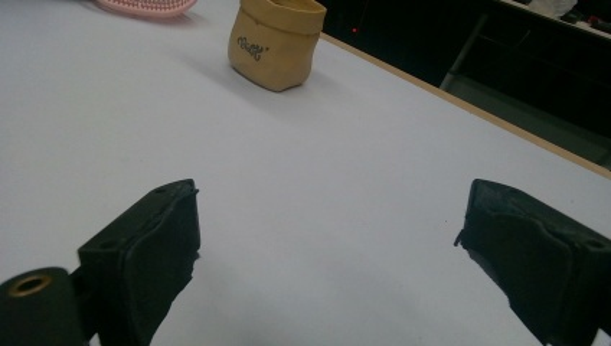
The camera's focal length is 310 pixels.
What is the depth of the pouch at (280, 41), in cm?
29.1
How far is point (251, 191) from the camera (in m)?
0.196
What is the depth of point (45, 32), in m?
0.284
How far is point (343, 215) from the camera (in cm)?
20.0
